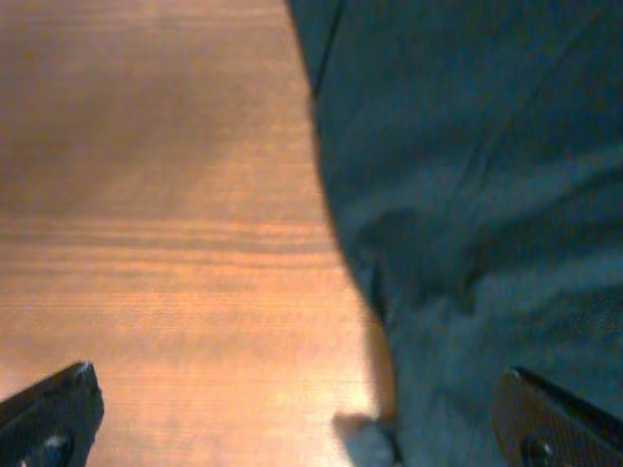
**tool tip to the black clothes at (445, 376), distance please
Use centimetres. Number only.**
19.2

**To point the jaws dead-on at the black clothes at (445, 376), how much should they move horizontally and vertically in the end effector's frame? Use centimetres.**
right 9.0, down 11.5

